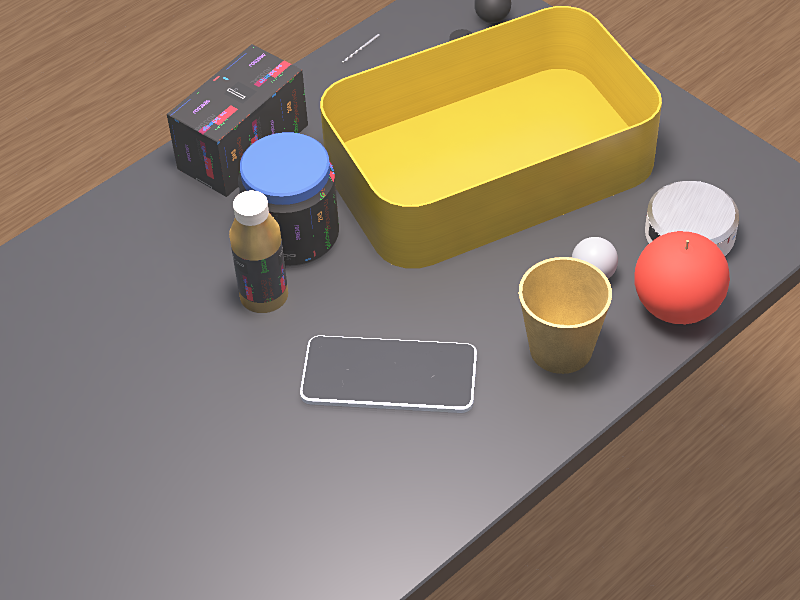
<question>what is distance of the phone at (389, 374) to the camera</question>
<answer>Its depth is about 1.41 m.</answer>
<question>From this vantage point, how far off is the can at (693, 213)?</question>
<answer>The camera is 1.48 m from the can at (693, 213).</answer>
<question>Between the jar at (295, 192) and point (458, 6), what's closest to the camera?</question>
<answer>The jar at (295, 192) is the nearer one.</answer>
